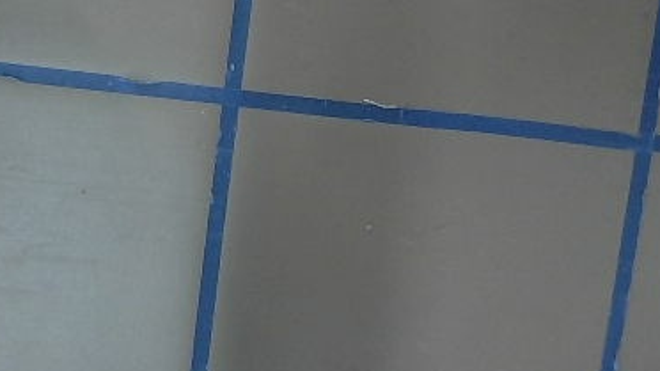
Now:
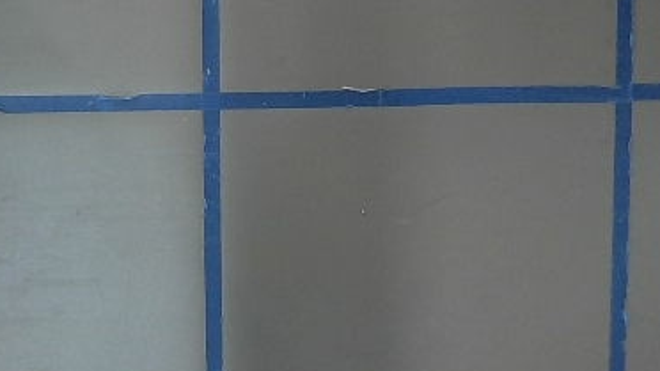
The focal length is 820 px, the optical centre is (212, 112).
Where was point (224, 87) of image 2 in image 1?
[245, 85]
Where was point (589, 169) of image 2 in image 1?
[600, 214]
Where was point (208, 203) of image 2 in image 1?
[215, 198]
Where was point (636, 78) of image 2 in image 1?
[659, 130]
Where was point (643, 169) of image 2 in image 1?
[653, 221]
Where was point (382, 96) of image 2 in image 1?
[403, 115]
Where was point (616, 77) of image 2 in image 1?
[639, 125]
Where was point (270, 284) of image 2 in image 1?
[266, 288]
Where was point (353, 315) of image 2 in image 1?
[345, 329]
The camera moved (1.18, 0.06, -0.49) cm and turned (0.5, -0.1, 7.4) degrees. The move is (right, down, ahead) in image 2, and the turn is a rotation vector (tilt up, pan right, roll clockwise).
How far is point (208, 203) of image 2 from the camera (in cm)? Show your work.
Same point in image 1: (215, 198)
Lens distortion: small
Without the rotation = (215, 198) rotated by (-0.5, 0.1, -7.4) degrees = (228, 204)
Shift in x = 228 - 208 = 20 px
Pixels from centre = 228 - 212 = 16 px
Depth = (focal length * move right - pixels from centre * move ahead) / shift = (820 * 1.18 - 16 * (-0.49)) / 20 = (967.6 - (-7.84)) / 20 = 975.44 / 20 = 48.8 cm
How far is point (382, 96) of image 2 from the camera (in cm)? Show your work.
Same point in image 1: (403, 115)
Lens distortion: small
Without the rotation = (403, 115) rotated by (-0.5, 0.1, -7.4) degrees = (404, 97)
Shift in x = 404 - 382 = 22 px
Pixels from centre = 404 - 212 = 192 px
Depth = (focal length * move right - pixels from centre * move ahead) / shift = (820 * 1.18 - 192 * (-0.49)) / 22 = (967.6 - (-94.08)) / 22 = 1061.68 / 22 = 48.3 cm
